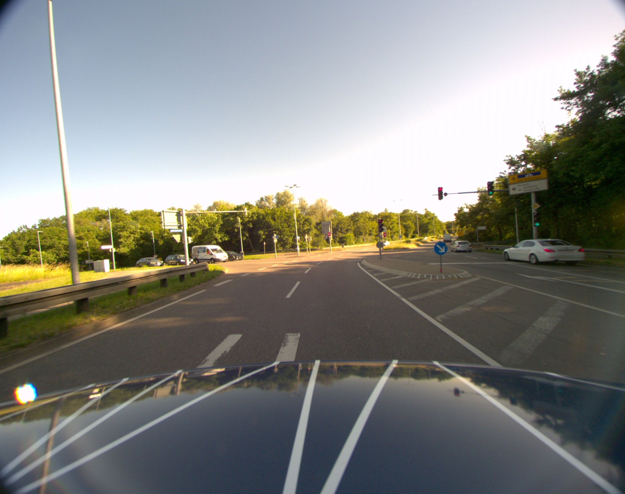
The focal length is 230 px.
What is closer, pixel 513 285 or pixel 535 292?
pixel 535 292

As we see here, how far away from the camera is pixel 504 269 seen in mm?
12230

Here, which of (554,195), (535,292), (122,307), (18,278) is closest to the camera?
(122,307)

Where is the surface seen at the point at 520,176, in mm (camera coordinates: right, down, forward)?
(16439, -5561, 17728)

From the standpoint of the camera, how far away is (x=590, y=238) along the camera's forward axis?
57.0 feet

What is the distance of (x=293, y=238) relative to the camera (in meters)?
58.4

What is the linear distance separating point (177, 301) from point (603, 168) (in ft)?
63.1

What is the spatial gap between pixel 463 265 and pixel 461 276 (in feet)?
20.7

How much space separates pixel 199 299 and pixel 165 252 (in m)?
71.2

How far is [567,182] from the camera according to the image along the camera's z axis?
17.4m

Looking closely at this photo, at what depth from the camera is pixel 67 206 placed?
246 inches

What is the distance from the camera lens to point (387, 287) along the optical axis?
28.2ft

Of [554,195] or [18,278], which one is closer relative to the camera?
[18,278]

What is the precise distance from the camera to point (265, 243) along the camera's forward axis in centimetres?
5909

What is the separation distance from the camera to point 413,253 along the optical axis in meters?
28.9

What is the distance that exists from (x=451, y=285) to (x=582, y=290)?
3.51m

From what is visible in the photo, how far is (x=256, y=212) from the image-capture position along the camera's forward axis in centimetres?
5838

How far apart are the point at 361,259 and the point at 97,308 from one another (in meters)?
20.1

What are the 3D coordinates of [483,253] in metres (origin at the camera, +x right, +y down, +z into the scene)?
(18.64, 0.72, 24.56)

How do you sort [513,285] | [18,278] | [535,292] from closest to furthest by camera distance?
1. [535,292]
2. [513,285]
3. [18,278]

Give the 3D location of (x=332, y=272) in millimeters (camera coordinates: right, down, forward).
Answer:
(1178, 1504, 13803)

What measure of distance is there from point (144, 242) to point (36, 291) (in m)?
70.4

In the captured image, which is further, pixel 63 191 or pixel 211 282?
pixel 211 282
